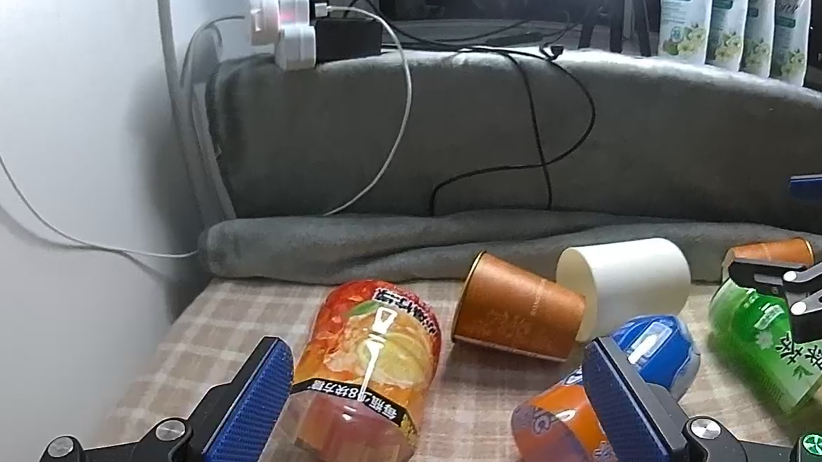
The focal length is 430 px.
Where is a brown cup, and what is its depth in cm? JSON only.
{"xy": [509, 308], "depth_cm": 27.5}
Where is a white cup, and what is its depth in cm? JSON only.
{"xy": [625, 280], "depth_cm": 28.0}
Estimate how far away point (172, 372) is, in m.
0.282
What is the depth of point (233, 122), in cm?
38.3
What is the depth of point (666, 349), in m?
0.216
